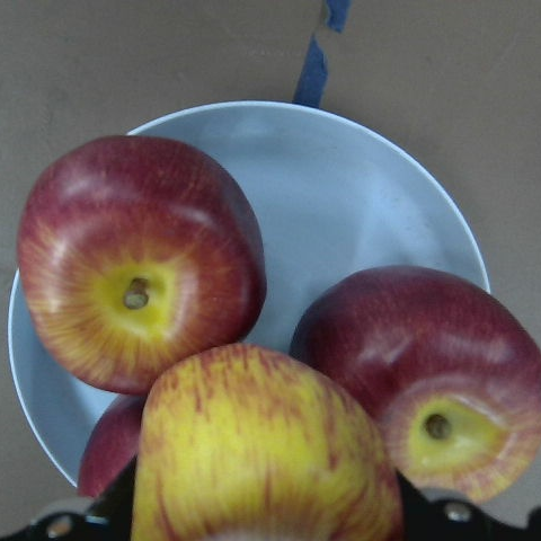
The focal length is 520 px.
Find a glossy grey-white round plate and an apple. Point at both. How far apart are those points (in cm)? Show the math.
Glossy grey-white round plate: pixel (357, 191), depth ≈ 19.3 cm
Apple: pixel (263, 451), depth ≈ 10.2 cm
Difference across the image ≈ 7.8 cm
Depth difference = 19.3 − 10.2 = 9.1 cm
Distance = √(difference across the image² + depth difference²) = √(7.8² + 9.1²) = 12.0 cm
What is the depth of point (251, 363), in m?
0.120
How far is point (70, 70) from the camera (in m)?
0.195
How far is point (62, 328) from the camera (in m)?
0.142
